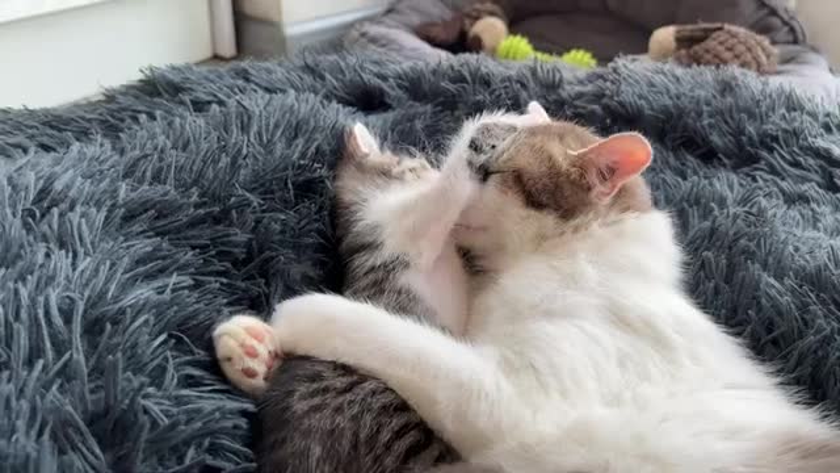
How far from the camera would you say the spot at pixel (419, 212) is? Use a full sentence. The distance from the camera to the spot at pixel (419, 212) is 96.1 centimetres.
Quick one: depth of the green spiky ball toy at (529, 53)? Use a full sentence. From the lens, the green spiky ball toy at (529, 53) is about 166.3 centimetres away.
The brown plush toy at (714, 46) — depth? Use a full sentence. From the lens, the brown plush toy at (714, 46) is about 152.0 centimetres away.
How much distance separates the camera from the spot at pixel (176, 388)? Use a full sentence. The spot at pixel (176, 388) is at a depth of 81.8 centimetres.
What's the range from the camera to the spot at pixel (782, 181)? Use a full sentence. Measured from the camera, the spot at pixel (782, 181) is 113.3 centimetres away.
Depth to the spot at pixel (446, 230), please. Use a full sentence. The camera's distance to the spot at pixel (446, 230) comes out to 95.5 centimetres.
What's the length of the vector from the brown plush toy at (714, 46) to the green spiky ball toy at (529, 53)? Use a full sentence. The brown plush toy at (714, 46) and the green spiky ball toy at (529, 53) sit about 23.5 centimetres from each other.
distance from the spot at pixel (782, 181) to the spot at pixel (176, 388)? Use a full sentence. The straight-line distance between the spot at pixel (782, 181) and the spot at pixel (176, 388) is 54.8 centimetres.
